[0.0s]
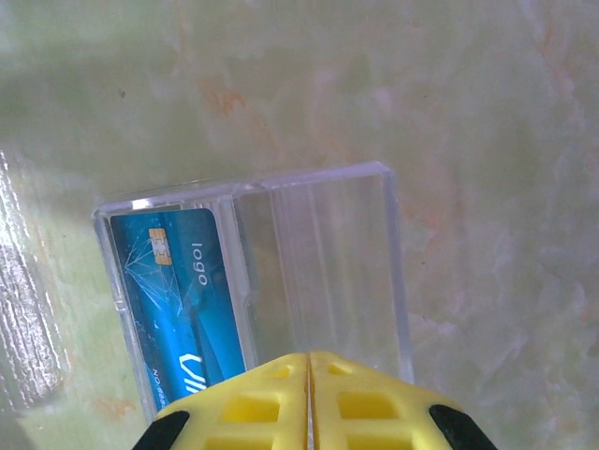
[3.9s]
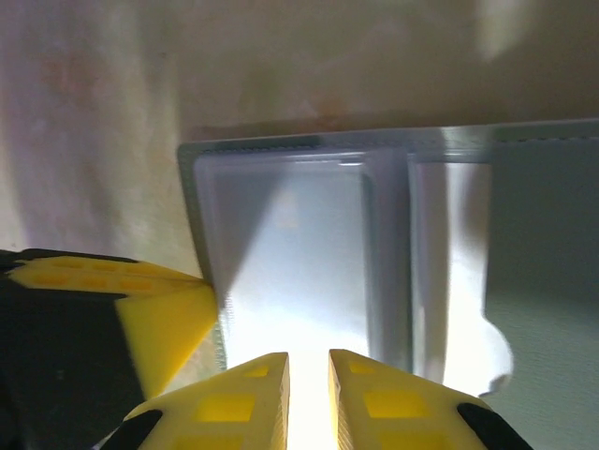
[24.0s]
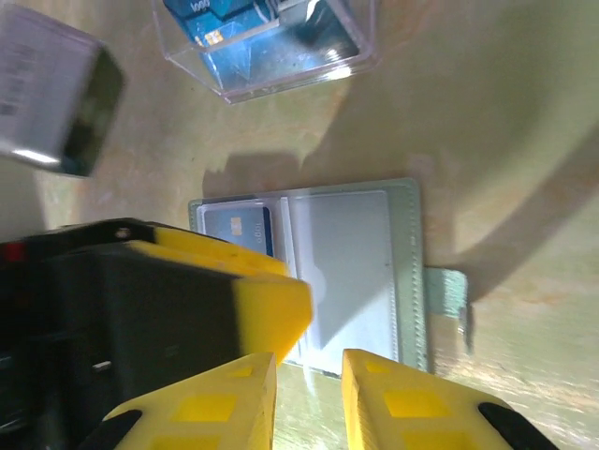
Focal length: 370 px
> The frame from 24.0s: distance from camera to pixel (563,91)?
133 mm
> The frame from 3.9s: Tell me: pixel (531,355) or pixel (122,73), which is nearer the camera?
Pixel (531,355)
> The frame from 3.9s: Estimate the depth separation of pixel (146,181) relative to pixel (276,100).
52 mm
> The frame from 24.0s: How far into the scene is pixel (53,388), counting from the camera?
93 mm
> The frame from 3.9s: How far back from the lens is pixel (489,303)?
82 mm
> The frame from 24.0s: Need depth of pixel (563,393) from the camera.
142 mm
